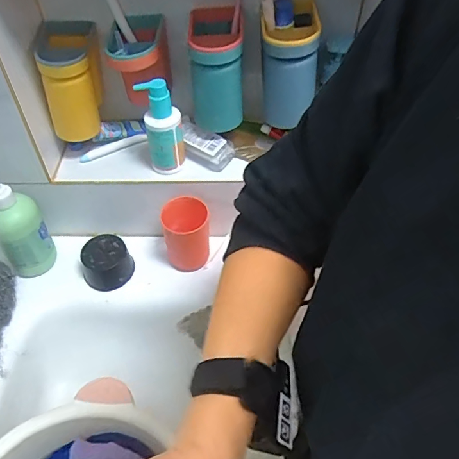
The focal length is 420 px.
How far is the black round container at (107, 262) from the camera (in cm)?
63.5
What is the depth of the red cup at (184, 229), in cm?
61.8
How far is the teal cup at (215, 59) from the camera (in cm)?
56.8
